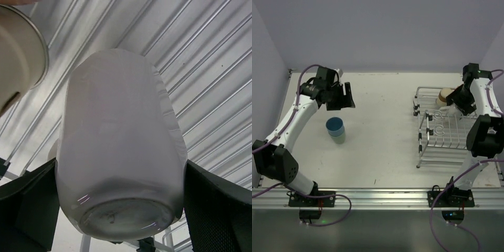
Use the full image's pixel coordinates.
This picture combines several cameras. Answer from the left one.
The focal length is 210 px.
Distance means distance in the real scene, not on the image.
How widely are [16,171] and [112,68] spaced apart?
29.0 cm

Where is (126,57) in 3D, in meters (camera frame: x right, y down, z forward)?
(0.000, -0.049, 0.148)

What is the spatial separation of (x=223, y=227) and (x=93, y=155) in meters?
0.060

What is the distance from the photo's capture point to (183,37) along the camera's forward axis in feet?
0.719

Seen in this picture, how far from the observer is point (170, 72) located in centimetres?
24.1

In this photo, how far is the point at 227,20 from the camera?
0.210 meters

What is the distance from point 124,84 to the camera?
123 mm

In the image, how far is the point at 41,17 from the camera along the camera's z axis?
208mm

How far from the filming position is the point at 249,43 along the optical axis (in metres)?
0.222

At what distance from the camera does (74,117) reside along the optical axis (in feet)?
0.365

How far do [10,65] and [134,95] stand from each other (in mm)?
85

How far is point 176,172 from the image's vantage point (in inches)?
3.75

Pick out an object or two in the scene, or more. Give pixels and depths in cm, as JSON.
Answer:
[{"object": "white cup", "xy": [118, 126], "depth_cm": 10.1}]

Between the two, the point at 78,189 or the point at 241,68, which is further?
the point at 241,68

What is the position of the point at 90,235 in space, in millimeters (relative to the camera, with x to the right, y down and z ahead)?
(-18, 55, 102)

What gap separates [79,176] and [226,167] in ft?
0.988

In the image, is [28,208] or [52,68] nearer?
[28,208]

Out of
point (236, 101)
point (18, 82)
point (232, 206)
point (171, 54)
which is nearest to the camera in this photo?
point (232, 206)
